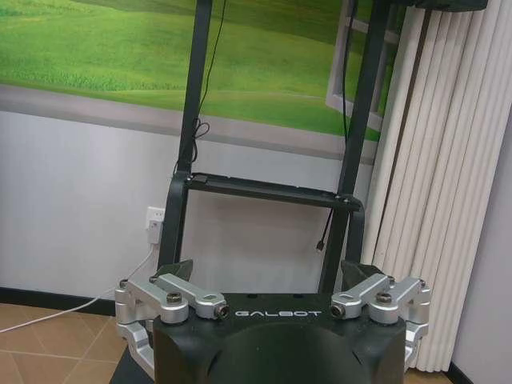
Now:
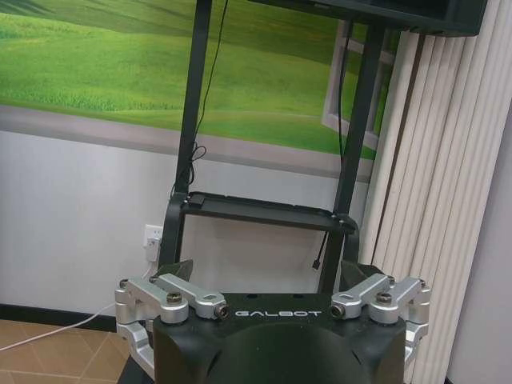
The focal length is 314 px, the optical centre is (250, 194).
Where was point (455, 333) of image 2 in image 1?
[460, 316]
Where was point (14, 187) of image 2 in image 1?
[15, 168]
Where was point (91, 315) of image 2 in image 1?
[91, 299]
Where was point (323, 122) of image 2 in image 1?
[327, 102]
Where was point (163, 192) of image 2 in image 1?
[165, 173]
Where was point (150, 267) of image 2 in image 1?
[151, 250]
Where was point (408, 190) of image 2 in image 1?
[413, 169]
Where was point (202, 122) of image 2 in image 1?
[205, 101]
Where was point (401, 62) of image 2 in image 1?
[406, 39]
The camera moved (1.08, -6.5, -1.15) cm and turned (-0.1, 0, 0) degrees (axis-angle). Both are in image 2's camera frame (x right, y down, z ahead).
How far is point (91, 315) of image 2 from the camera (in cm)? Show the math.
In image 1: (91, 299)
Lens distortion: small
Corrected for the turn = (91, 299) rotated by (0.1, 0, 0) degrees = (91, 298)
Disparity in y = 298 - 315 = -17 px
Pixels from centre = 298 - 194 = 104 px
Depth = (focal length · move down - pixels from centre · move ahead) / disparity = (314 · (-6.5) - 104 · (-1.15)) / (-17) = (-2041 - (-119.6)) / (-17) = -1921.4 / (-17) = 113.0 cm
